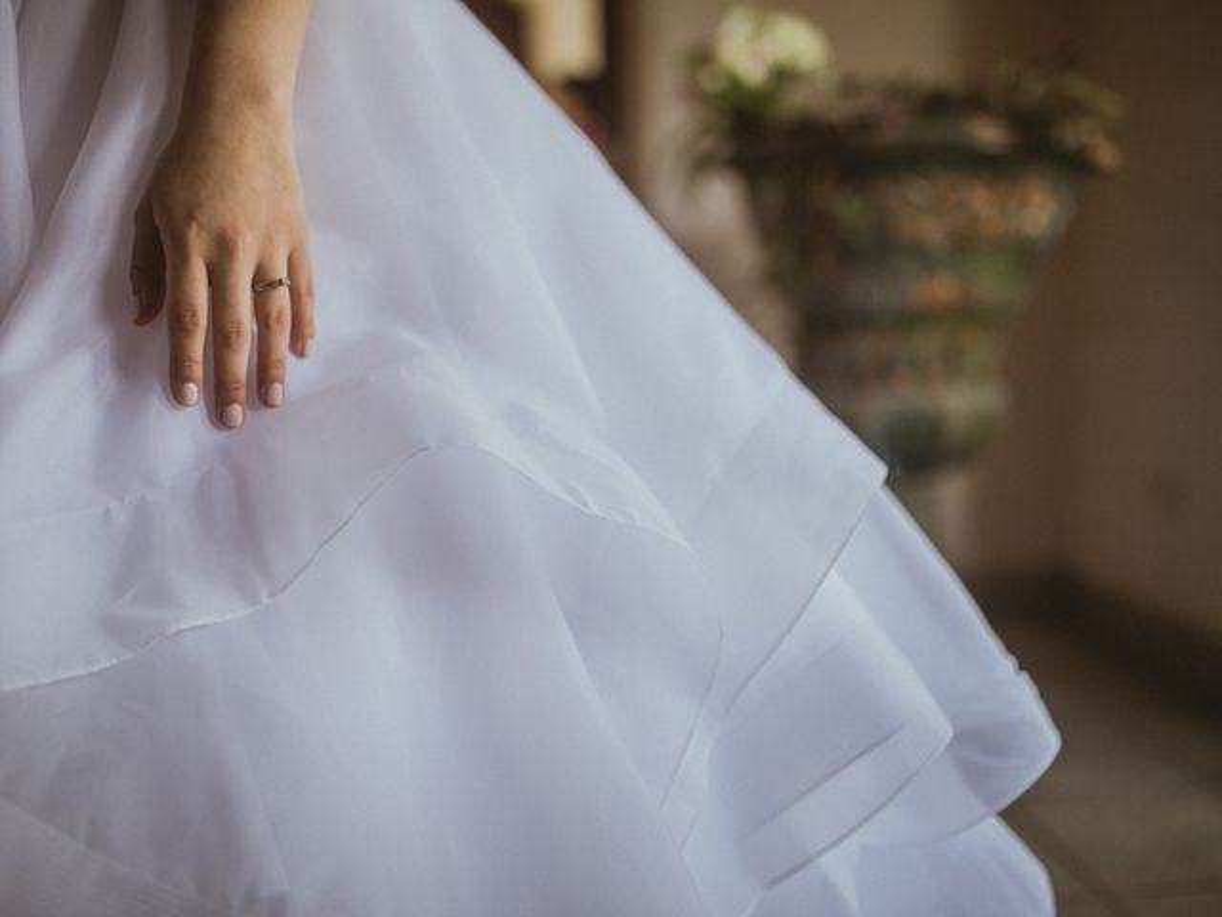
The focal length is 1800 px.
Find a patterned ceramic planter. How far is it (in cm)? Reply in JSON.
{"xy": [905, 277], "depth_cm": 226.9}
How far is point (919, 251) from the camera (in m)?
2.24
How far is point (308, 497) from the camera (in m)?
0.93
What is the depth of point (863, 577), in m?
1.16
